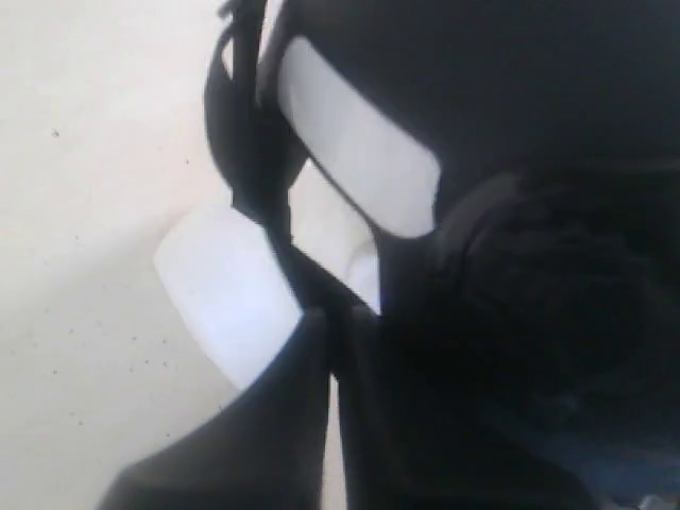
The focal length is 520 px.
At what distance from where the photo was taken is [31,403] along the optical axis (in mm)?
315

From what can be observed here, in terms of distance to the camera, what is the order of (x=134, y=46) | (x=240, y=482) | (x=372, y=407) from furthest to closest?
1. (x=134, y=46)
2. (x=372, y=407)
3. (x=240, y=482)

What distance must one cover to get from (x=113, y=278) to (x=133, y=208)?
5.0 centimetres

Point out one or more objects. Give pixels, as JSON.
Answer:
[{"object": "black strap", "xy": [256, 159]}]

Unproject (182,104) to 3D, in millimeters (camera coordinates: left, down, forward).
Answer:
(118, -95, 397)

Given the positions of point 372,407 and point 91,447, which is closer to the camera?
point 372,407

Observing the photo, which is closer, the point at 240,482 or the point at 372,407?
the point at 240,482

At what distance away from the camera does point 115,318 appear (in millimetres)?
346

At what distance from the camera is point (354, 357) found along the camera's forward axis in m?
0.09

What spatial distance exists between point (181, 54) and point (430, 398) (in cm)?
38.7

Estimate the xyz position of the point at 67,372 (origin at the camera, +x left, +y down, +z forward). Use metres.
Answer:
(0.168, 0.088, 0.327)

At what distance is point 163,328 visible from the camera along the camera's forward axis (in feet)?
1.18

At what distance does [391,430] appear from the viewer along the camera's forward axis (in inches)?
2.64

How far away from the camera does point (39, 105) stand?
347 millimetres

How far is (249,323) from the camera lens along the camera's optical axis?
0.39 meters

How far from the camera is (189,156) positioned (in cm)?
39.2

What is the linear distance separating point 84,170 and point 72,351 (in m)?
0.12

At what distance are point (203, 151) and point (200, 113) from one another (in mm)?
31
